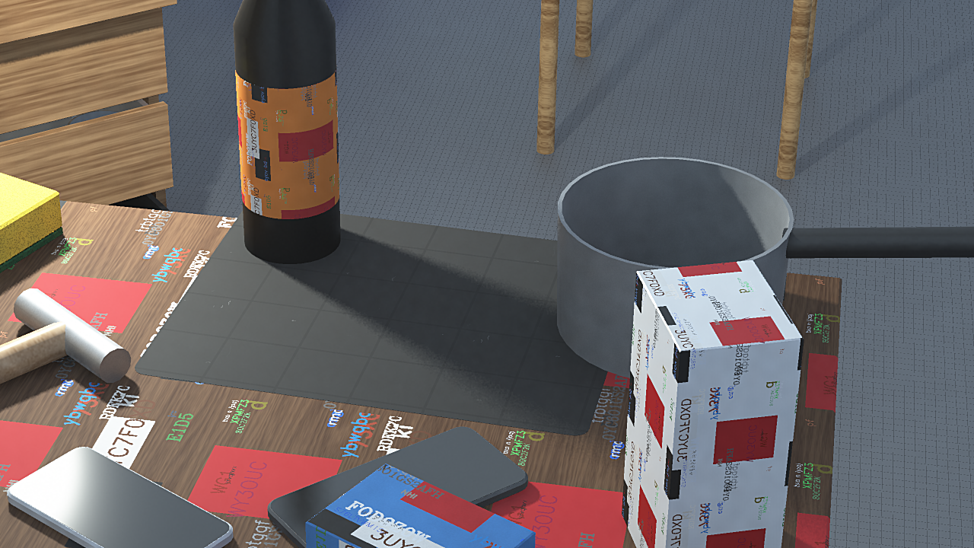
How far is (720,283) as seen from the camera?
1217mm

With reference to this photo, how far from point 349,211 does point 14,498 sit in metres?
1.778

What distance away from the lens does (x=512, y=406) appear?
142.7cm

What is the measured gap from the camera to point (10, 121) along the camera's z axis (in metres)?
2.603

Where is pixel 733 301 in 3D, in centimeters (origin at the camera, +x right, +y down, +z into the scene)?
(14.4, 1.6, 120.0)

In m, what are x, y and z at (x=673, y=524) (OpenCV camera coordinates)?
(0.111, 0.148, 1.214)

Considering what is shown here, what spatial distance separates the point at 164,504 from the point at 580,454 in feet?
0.915

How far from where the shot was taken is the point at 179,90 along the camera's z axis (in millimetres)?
3427

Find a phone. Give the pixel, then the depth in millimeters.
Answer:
(113, 506), 1307 millimeters

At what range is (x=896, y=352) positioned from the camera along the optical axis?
2.755 metres

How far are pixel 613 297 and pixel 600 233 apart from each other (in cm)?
13.6

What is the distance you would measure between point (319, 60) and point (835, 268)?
5.149 feet

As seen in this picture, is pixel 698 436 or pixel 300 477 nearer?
pixel 698 436

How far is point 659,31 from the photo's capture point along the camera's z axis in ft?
12.030

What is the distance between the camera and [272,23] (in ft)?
4.906

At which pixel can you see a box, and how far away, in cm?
[709, 409], 117.7 cm

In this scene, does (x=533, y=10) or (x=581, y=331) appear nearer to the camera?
(x=581, y=331)

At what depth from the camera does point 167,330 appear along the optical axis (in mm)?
1505

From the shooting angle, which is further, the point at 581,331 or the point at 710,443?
the point at 581,331
